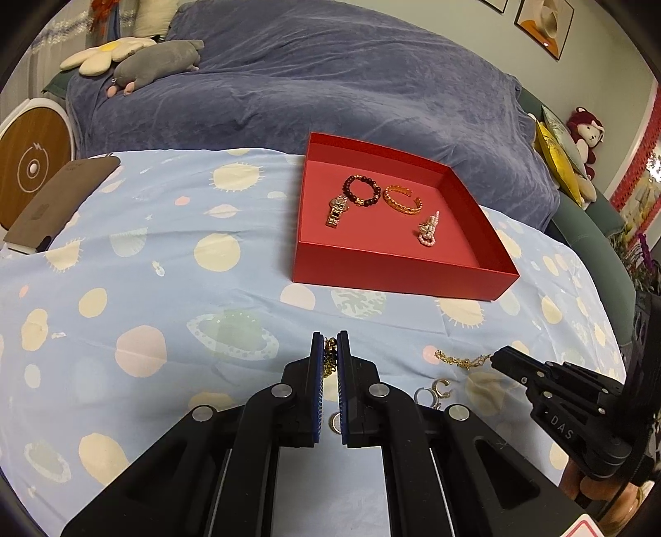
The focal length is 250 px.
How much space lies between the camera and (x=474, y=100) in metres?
0.93

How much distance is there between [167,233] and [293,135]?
0.61 metres

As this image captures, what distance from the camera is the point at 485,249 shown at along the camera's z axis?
0.952 feet

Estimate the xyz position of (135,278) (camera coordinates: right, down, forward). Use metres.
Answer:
(-0.178, 0.000, 0.182)

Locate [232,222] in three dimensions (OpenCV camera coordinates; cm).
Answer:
(-10.3, -5.8, 24.9)

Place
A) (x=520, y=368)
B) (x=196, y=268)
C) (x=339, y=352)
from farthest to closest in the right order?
(x=196, y=268) > (x=520, y=368) > (x=339, y=352)

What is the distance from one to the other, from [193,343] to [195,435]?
0.13 m

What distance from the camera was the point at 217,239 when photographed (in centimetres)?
23.1

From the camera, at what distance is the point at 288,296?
0.701 feet

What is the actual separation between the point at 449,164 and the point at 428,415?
2.968ft

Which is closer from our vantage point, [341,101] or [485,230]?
[485,230]

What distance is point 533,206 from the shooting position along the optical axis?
0.86 metres

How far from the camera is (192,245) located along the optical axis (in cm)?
21.8

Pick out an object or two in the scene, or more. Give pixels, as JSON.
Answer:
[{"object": "gold chain", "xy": [329, 359]}]

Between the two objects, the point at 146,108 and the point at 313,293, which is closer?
the point at 313,293

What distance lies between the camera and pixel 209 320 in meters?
0.18

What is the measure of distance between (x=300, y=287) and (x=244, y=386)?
98mm

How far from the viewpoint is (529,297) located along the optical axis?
293 mm
